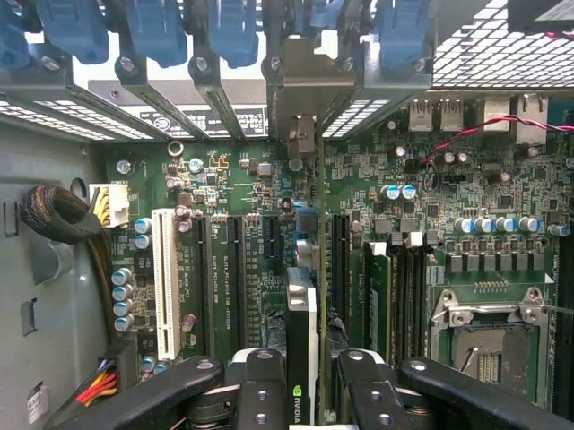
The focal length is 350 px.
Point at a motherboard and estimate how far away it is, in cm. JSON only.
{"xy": [441, 250], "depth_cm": 21.6}
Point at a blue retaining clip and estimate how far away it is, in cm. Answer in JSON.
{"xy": [73, 22], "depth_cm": 8.2}
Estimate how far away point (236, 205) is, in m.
0.209
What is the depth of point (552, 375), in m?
0.224
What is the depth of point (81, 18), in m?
0.082
